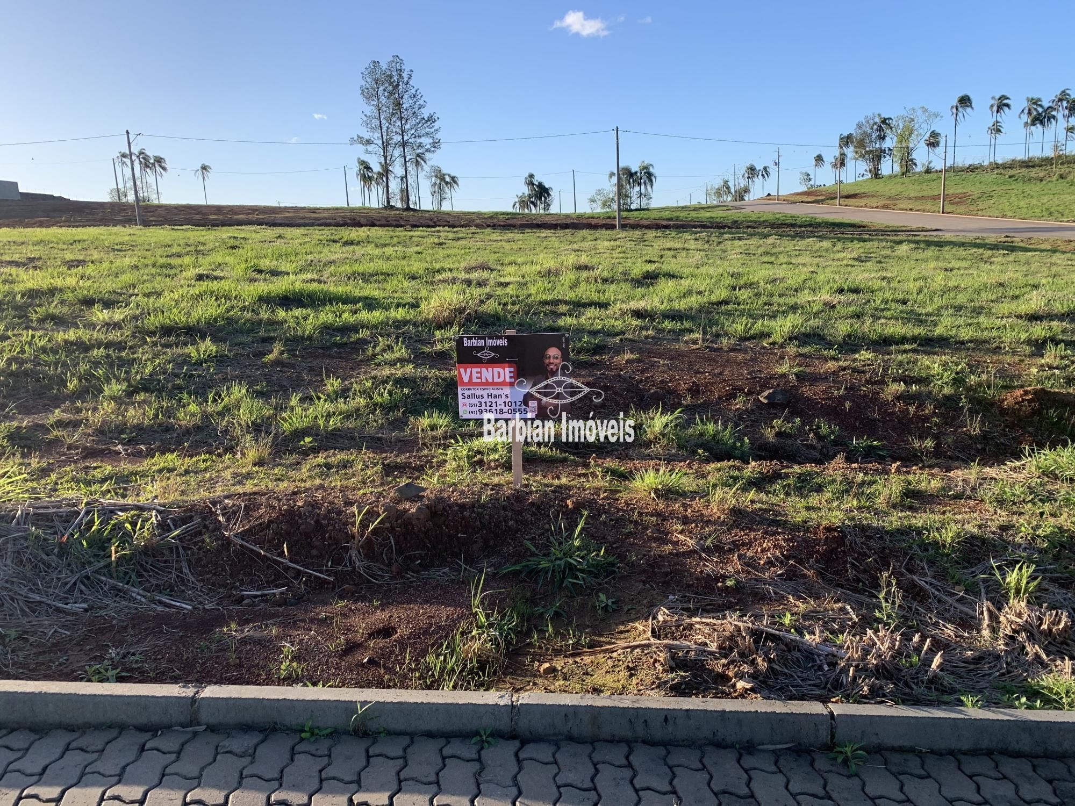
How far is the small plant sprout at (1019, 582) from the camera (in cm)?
339.3
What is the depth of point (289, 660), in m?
2.939
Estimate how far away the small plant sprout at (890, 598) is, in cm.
339.5
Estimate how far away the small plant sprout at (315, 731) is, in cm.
267.0
